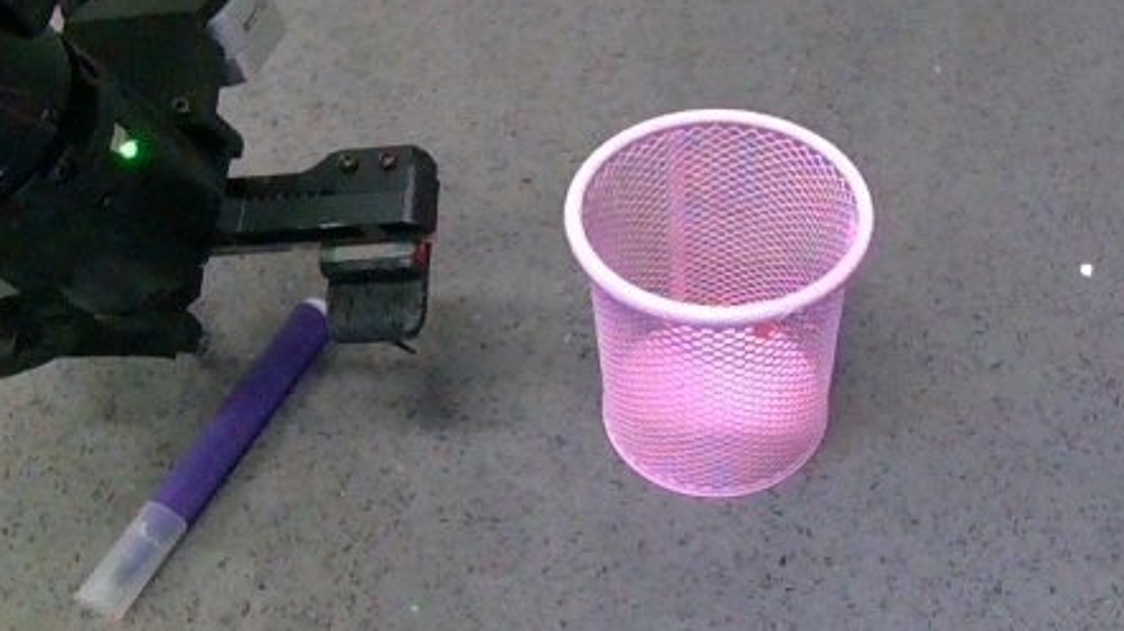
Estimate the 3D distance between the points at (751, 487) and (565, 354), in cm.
9.3
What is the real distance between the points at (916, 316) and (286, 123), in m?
0.309
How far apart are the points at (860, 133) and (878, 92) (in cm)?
3.6
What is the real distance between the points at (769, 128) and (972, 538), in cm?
15.2
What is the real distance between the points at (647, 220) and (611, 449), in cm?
8.3
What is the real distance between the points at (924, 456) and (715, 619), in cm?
9.7
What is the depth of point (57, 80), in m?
0.226
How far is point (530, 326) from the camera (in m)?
0.390
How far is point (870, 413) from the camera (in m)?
0.366
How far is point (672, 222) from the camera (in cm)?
34.8
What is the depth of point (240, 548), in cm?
33.0
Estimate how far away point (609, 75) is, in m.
0.495
